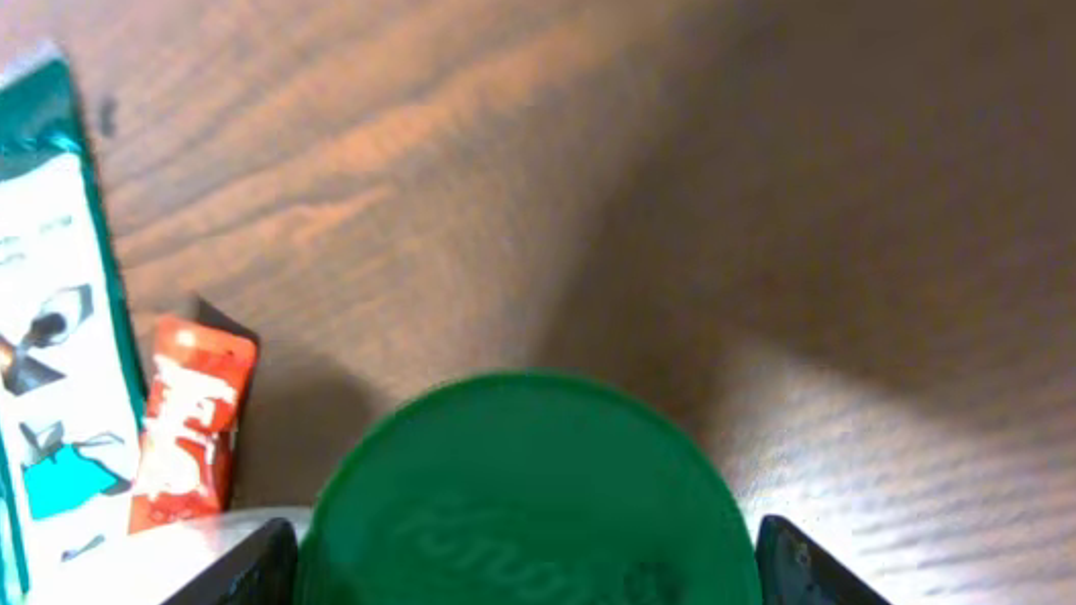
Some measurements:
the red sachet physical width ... 1.2 in
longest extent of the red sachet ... 2.6 in
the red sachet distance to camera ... 8.7 in
